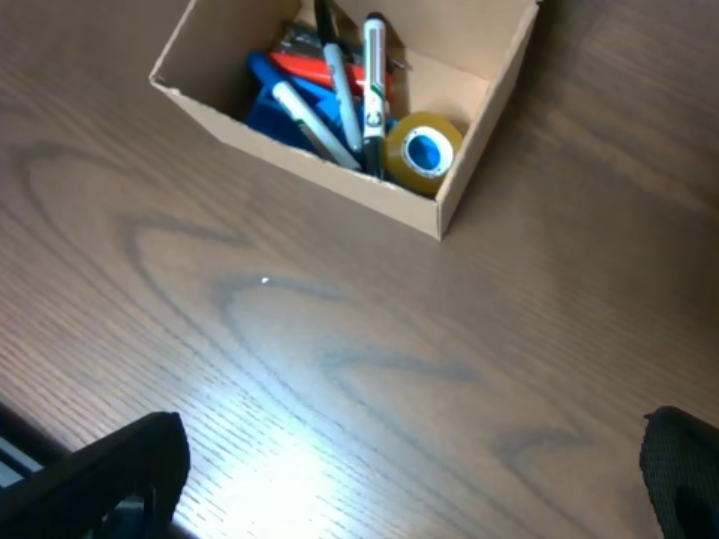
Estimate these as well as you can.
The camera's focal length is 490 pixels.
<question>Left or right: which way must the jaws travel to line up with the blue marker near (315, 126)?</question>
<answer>Looks like left.</answer>
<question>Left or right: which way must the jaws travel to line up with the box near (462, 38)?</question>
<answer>Looks like right.</answer>
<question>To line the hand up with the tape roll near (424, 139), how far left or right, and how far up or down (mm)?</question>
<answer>Slide 9 millimetres to the right and 12 millimetres up.</answer>
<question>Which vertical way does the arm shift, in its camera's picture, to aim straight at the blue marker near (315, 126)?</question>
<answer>Needs to go up.</answer>
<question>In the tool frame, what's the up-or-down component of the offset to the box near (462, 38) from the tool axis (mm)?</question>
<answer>The box near (462, 38) is 76 millimetres up.</answer>
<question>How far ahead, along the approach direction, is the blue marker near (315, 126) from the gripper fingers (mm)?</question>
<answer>Something like 271 millimetres.</answer>
